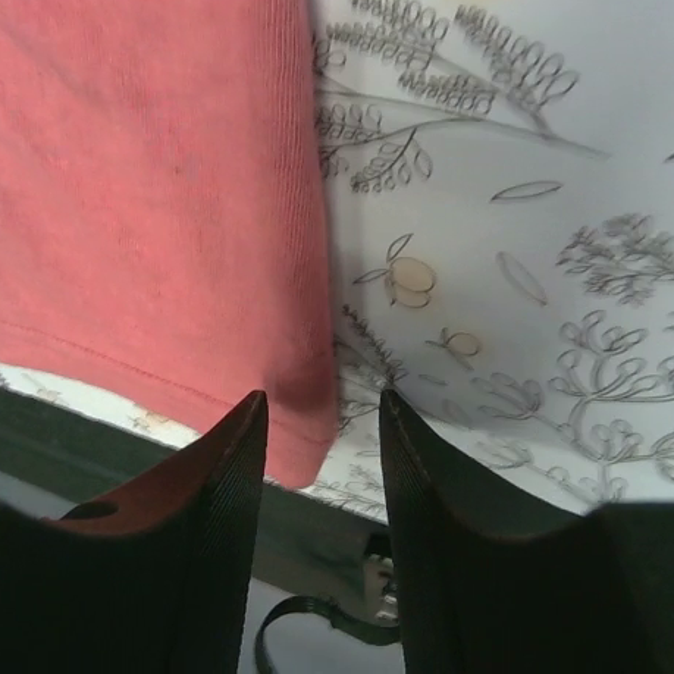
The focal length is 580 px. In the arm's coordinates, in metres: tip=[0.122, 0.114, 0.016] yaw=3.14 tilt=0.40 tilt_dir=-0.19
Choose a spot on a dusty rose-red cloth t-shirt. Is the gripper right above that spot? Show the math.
Dusty rose-red cloth t-shirt: pixel (87, 153)
Where the gripper would land: (325, 397)
Error right in the picture: about -0.057 m
Error up in the picture: about 0.057 m
Picture right, in the arm's axes = (cos(yaw), sin(yaw)) = (cos(3.14), sin(3.14)) = (-1.000, 0.002)
Picture up, in the arm's axes = (-sin(yaw), cos(yaw)) = (-0.002, -1.000)
Move = error right * picture right + error up * picture up = -0.057 * (-1.000, 0.002) + 0.057 * (-0.002, -1.000) = (0.057, -0.057) m
Target = tip + move = (0.122, 0.114) + (0.057, -0.057) = (0.179, 0.057) m
Length of the move = sqrt(0.057^2 + (-0.057)^2) = 0.081 m
Lined up (within 0.02 m)? 0.081 >= 0.02, so no
